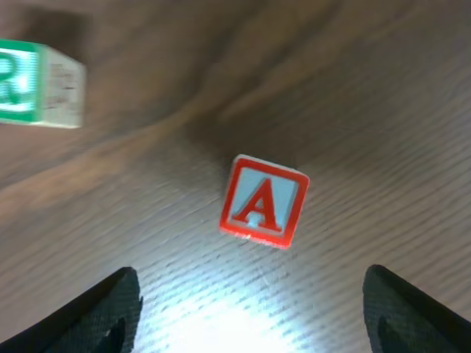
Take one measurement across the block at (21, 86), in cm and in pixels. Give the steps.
Real span ≈ 3.0 cm
Edges: (18, 122), (25, 42)
Apparent span = √((25 − 18)² + (122 − 42)²) = 80 px
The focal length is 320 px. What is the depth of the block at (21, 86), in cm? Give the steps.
Depth = focal length × real span ÷ apparent span = 320 × 3.0 ÷ 80 = 12.0 cm
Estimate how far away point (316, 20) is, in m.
0.15
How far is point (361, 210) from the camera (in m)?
0.15
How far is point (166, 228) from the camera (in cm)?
15.3
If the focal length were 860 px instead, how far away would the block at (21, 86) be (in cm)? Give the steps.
Depth = focal length × real span ÷ apparent span = 860 × 3.0 ÷ 80 = 32.2 cm
